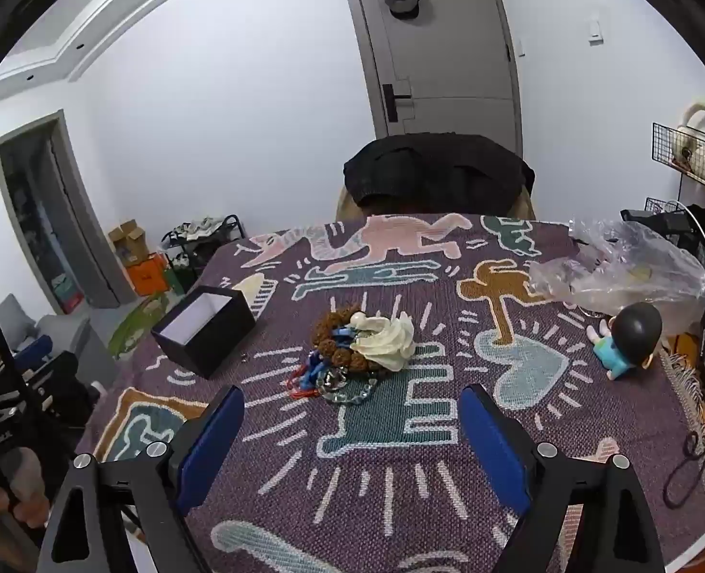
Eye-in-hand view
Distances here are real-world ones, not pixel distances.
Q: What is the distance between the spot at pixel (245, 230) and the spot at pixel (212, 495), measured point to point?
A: About 202.4 centimetres apart.
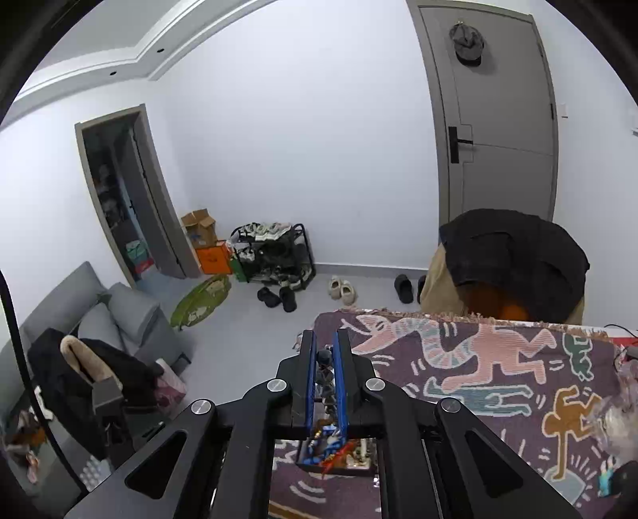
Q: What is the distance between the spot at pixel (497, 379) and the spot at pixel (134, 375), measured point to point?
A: About 122.9 centimetres apart.
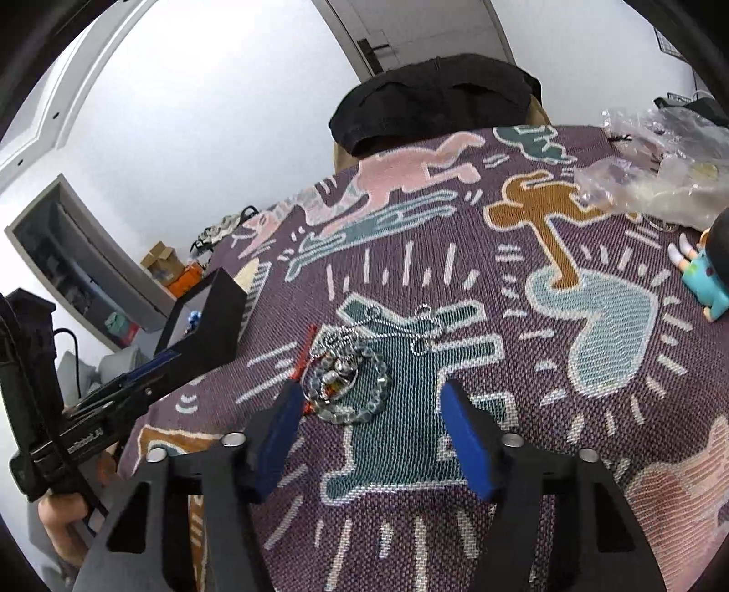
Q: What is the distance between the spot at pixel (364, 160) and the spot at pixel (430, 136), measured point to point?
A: About 22.9 centimetres apart.
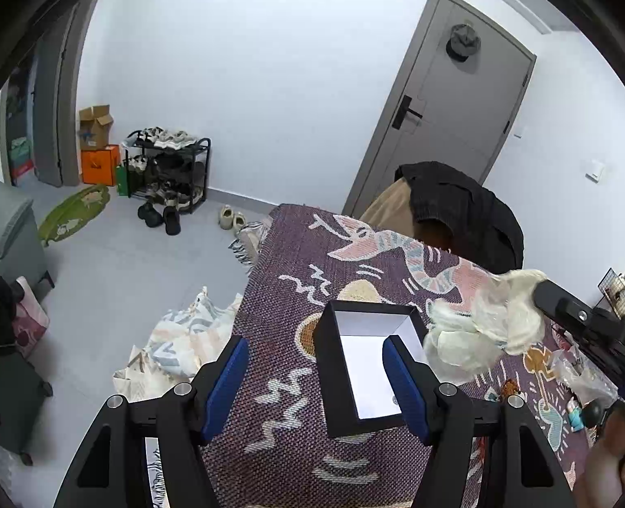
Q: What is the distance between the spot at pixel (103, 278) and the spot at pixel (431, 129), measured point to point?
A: About 211.5 centimetres apart.
